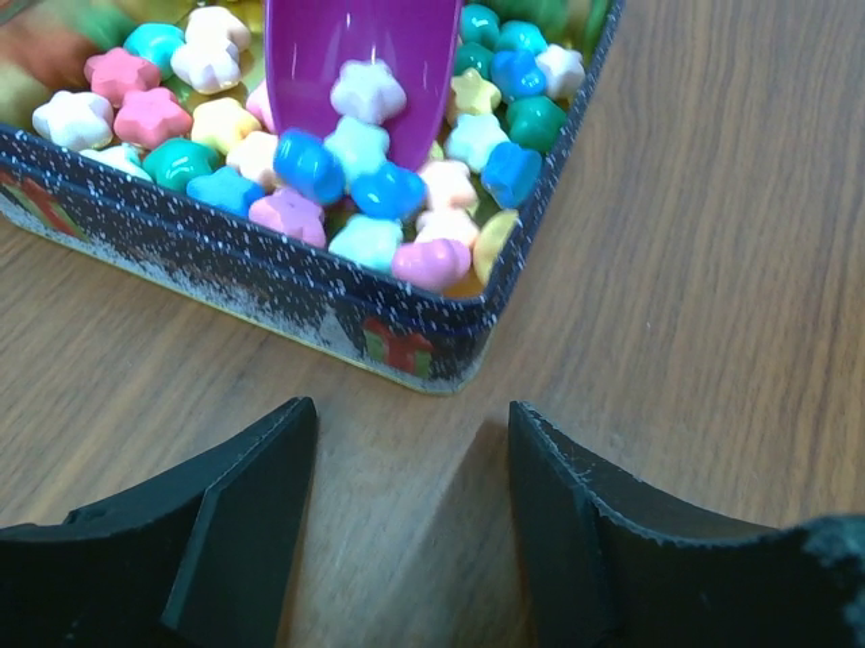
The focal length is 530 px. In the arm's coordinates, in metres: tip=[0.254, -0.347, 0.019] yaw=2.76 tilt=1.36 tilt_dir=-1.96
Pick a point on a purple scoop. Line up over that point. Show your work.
Purple scoop: pixel (314, 34)
Going straight down, the gripper lands at: (411, 424)
Gap right in the image ≈ -0.034 m
Gap up in the image ≈ 0.115 m
Image right, in the arm's axes = (cos(yaw), sin(yaw)) = (cos(2.76), sin(2.76)) = (-0.928, 0.372)
Image up, in the arm's axes = (-sin(yaw), cos(yaw)) = (-0.372, -0.928)
Move = gap right * image right + gap up * image up = -0.034 * (-0.928, 0.372) + 0.115 * (-0.372, -0.928) = (-0.011, -0.119) m
New position = tip + move = (0.254, -0.347) + (-0.011, -0.119) = (0.243, -0.466) m
Distance to move = sqrt((-0.011)^2 + (-0.119)^2) = 0.120 m
Lined up before the move (within 0.02 m)? 0.120 >= 0.02, so no
